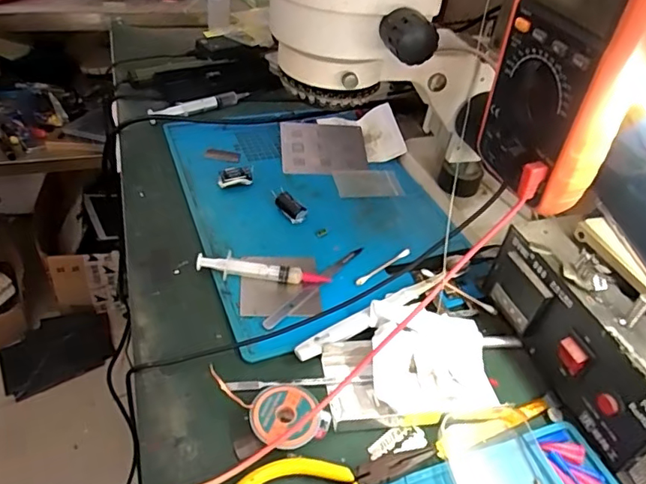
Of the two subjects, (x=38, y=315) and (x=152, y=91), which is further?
(x=38, y=315)

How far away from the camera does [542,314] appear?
39.6cm

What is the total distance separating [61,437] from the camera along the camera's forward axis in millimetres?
1079

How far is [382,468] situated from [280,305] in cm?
14.7

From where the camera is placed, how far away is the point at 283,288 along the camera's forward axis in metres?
0.44

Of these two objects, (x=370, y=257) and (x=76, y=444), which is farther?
(x=76, y=444)

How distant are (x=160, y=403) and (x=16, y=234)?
55.19 inches

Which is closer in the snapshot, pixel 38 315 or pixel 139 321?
pixel 139 321

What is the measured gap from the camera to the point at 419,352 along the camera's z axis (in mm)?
397

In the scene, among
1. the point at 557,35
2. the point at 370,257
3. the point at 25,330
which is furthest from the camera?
the point at 25,330

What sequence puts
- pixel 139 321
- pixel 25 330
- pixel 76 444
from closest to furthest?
1. pixel 139 321
2. pixel 76 444
3. pixel 25 330

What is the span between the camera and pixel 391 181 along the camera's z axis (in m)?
0.57

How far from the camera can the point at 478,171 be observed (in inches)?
21.02

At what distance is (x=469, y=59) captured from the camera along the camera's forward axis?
0.42 m

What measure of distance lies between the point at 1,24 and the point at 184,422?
72.1cm

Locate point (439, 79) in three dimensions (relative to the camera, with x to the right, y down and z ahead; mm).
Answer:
(97, -137, 422)

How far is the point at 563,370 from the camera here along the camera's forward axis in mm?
381

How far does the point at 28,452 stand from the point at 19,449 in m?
0.02

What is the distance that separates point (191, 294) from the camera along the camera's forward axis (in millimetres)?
430

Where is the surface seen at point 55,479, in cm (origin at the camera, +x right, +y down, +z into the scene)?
(-52.0, 45.7, 102.6)

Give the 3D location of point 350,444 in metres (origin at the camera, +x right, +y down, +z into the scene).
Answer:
(0.018, 0.133, 0.355)

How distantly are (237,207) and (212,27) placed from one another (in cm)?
47.1

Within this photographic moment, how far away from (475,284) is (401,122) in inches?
11.61
